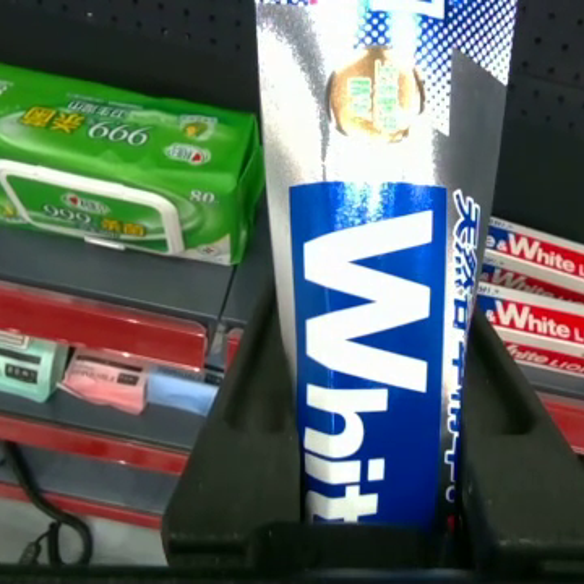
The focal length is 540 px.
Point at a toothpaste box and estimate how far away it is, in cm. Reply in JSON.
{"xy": [562, 334], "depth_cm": 36.1}
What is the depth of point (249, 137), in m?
0.338
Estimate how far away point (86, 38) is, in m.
0.538
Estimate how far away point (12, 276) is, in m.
0.380
